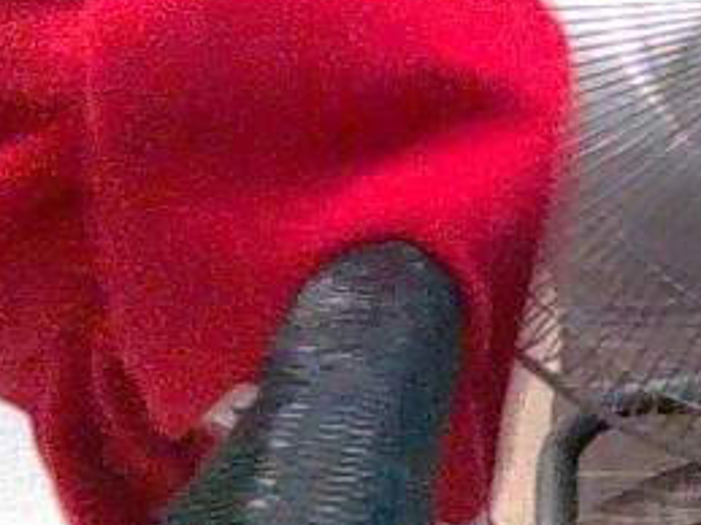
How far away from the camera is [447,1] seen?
10.4cm

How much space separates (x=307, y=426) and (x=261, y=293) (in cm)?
3.7

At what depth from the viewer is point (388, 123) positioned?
0.101 metres

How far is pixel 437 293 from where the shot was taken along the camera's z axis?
0.084 meters

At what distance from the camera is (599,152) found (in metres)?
0.508

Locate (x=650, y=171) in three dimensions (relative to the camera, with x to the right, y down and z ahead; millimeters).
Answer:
(143, -43, 507)

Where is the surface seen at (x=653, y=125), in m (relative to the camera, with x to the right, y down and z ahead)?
(0.143, -0.064, 0.502)

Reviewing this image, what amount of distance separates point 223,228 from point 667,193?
1.432 feet

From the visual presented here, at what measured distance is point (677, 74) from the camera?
496 millimetres

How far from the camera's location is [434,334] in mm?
80

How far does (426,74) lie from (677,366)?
1.586 ft

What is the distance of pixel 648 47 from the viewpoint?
495 millimetres

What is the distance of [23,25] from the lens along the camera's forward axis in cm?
11.9

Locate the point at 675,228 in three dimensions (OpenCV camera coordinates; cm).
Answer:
(15.7, -1.6, 51.5)

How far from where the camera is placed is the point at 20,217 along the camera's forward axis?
0.126m

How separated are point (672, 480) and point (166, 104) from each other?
25.71 inches
